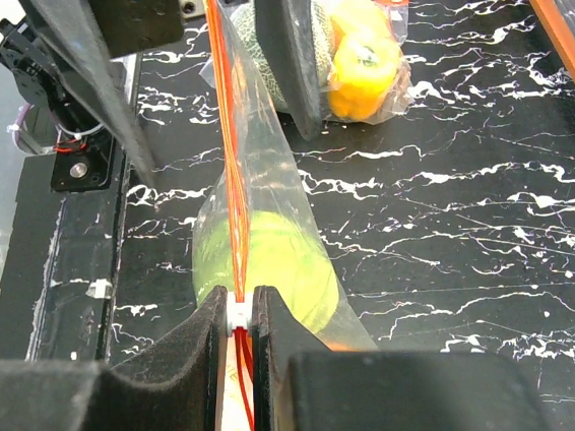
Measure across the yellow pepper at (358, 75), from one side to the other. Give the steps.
Real span ≈ 6.2 cm
Edges: (333, 70), (393, 83)
Apparent span = √((393 - 333)² + (83 - 70)²) = 61 px
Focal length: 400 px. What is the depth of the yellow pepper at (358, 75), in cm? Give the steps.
Distance from the camera = focal length × real span / apparent span = 400 × 6.2 / 61 = 40.7 cm
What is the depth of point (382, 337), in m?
0.367
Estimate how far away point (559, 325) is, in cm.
35.8
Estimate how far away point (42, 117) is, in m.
0.516
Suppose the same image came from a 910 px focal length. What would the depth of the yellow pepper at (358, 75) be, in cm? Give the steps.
Distance from the camera = focal length × real span / apparent span = 910 × 6.2 / 61 = 92.5 cm
